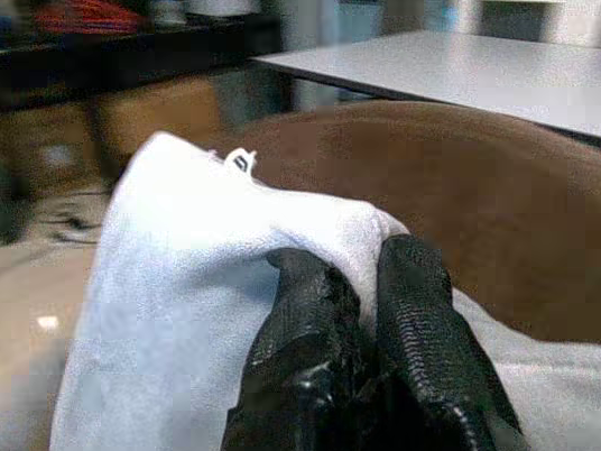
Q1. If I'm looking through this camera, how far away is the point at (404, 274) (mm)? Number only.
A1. 74

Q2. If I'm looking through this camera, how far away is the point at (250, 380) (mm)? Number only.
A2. 64

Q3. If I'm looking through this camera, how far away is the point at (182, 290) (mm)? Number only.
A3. 106

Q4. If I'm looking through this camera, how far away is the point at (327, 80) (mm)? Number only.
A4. 898

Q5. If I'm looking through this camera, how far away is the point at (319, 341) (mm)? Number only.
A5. 63

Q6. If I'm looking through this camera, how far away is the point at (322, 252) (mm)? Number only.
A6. 81

